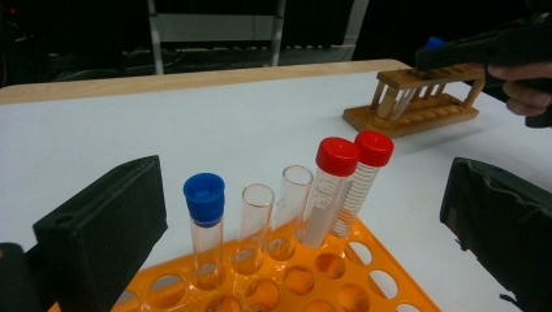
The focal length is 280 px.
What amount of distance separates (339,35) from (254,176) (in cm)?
265.6

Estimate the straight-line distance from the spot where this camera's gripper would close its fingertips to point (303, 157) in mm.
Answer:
215

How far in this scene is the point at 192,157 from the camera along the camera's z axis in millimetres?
299

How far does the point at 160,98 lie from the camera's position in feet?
1.261

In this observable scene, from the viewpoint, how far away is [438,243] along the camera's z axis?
256 millimetres

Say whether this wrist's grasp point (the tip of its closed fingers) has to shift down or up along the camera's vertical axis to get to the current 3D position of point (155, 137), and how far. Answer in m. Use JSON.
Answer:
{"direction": "up", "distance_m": 0.028}

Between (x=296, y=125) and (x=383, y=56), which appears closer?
(x=296, y=125)

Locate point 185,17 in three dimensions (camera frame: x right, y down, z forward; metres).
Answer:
(-0.499, -0.775, 1.566)

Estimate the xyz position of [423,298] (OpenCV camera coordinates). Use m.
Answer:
(0.085, 0.081, 0.160)

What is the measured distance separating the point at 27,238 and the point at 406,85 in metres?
0.380

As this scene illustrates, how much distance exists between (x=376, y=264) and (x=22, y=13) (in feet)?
6.837

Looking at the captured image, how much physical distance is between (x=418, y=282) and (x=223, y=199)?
7.51 inches

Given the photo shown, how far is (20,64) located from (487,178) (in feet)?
5.178

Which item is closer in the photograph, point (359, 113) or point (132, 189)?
point (132, 189)

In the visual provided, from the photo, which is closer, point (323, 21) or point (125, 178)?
point (125, 178)

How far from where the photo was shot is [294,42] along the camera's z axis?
2434 millimetres

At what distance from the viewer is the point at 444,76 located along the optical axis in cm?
36.0

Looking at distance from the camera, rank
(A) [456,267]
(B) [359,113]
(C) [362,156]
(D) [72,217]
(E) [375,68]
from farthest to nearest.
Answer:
(E) [375,68]
(B) [359,113]
(A) [456,267]
(C) [362,156]
(D) [72,217]

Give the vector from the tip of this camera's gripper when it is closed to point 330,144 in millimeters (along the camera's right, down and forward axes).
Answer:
(17, -12, 29)

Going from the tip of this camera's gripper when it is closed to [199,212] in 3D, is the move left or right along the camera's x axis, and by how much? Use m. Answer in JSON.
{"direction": "left", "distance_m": 0.040}

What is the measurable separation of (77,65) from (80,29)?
0.946 feet

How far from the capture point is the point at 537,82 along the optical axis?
28.1cm

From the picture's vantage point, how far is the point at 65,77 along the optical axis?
5.222ft

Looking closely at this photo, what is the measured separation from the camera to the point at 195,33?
1.648 meters

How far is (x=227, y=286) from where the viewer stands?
0.150 meters

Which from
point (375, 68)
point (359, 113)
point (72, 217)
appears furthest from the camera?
point (375, 68)

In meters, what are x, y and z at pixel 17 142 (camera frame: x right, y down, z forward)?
(-0.257, -0.014, 0.280)
